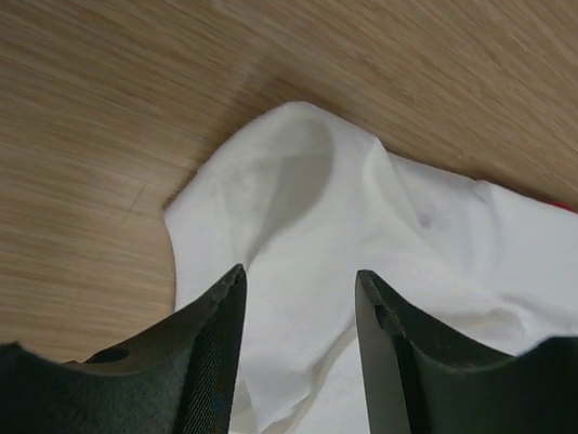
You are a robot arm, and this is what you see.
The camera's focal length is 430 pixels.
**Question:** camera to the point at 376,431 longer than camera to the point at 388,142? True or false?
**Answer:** False.

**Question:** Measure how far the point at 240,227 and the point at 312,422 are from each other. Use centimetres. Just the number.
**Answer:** 18.1

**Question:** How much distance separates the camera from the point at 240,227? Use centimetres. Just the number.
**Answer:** 22.4

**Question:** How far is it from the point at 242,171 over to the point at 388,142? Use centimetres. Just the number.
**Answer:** 8.1

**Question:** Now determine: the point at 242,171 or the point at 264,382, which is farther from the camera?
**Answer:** point at 264,382

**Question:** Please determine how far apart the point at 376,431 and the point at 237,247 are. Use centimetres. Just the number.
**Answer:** 13.8

